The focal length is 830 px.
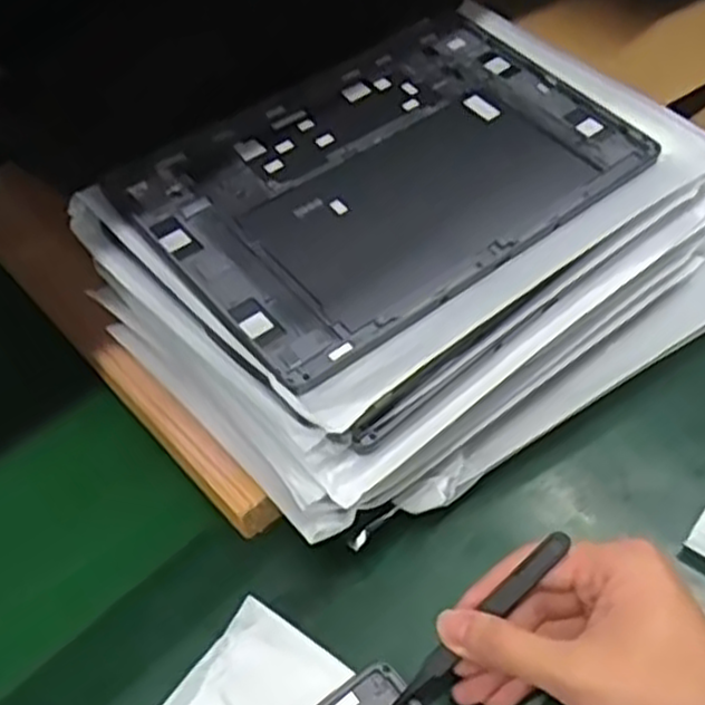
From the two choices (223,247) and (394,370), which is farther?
(223,247)

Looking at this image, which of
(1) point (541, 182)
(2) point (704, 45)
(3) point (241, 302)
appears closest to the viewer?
(3) point (241, 302)

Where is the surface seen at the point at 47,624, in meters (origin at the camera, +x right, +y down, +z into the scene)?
(-0.157, 0.140, 0.427)

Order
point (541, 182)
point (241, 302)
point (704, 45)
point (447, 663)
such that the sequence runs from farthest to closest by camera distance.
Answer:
point (704, 45) > point (541, 182) > point (241, 302) > point (447, 663)

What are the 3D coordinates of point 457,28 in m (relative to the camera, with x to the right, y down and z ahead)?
(0.066, -0.202, 0.522)

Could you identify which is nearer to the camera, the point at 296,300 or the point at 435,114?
the point at 296,300

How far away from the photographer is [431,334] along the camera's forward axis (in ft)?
1.241

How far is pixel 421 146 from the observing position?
1.504ft

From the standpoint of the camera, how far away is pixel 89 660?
403 mm

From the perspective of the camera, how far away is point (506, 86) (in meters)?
0.491

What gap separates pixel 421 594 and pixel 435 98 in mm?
276

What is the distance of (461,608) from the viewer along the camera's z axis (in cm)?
35.3

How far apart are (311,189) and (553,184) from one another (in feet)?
0.419

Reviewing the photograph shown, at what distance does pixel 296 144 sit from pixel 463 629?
0.265 metres

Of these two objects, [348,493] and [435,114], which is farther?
[435,114]

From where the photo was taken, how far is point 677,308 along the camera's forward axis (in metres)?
0.487

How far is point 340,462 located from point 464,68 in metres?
0.267

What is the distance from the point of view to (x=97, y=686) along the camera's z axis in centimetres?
39.0

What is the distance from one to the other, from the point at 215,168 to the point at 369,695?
0.269m

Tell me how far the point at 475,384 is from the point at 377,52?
232mm

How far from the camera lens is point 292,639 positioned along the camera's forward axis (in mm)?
387

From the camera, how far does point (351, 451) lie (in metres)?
0.360

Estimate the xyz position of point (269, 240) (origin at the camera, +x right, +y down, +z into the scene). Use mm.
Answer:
(-41, -55, 410)
